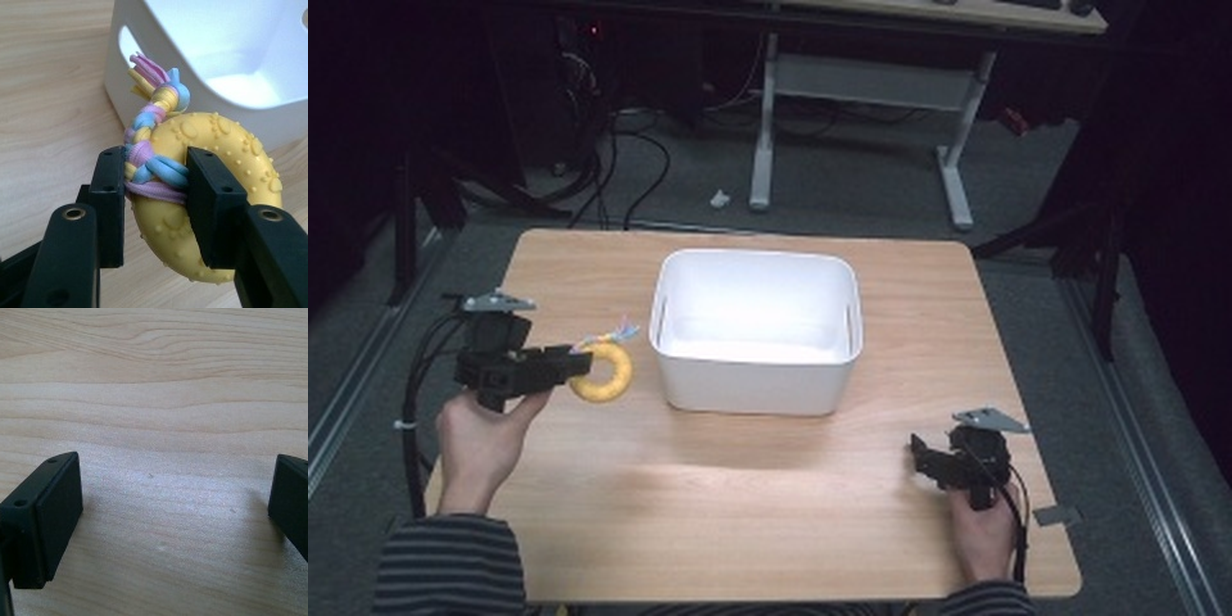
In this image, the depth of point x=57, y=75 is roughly 325 mm.
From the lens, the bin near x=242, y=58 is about 426 mm away.
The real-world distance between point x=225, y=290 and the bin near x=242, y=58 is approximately 319 mm.
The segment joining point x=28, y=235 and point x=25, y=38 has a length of 244 mm.
